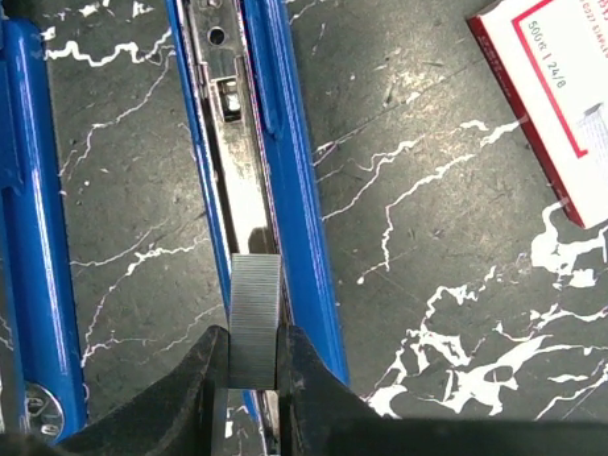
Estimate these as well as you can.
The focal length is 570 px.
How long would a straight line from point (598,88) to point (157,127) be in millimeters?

125 mm

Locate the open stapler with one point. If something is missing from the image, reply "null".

(293,185)

